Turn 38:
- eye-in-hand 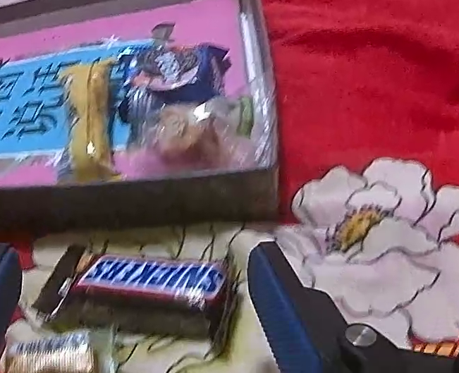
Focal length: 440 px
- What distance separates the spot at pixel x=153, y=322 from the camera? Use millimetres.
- approximately 158mm
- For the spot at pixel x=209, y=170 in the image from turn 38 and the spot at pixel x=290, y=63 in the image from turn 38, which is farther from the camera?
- the spot at pixel x=290, y=63 in the image from turn 38
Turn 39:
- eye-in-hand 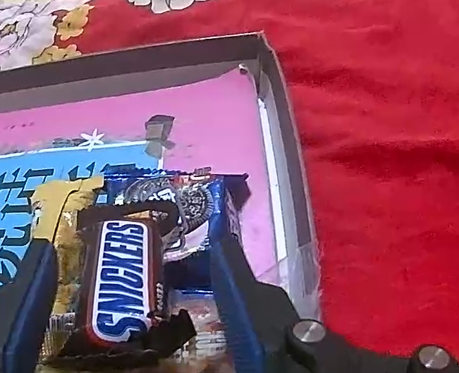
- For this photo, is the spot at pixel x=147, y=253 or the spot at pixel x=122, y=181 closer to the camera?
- the spot at pixel x=147, y=253
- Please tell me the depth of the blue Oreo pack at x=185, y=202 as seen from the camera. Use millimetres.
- approximately 184mm
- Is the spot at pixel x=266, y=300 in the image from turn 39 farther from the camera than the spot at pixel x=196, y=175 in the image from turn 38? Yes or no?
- no
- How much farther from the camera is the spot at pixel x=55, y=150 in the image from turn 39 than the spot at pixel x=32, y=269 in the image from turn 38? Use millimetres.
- 62mm
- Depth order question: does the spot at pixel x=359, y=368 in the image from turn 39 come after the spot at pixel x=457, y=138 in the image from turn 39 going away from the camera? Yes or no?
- no
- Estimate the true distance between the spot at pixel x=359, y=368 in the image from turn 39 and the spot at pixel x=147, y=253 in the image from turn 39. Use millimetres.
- approximately 77mm
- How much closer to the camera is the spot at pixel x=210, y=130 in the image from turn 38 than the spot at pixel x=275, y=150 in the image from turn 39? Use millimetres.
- 31mm
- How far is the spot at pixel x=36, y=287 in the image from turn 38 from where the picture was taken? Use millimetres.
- approximately 182mm
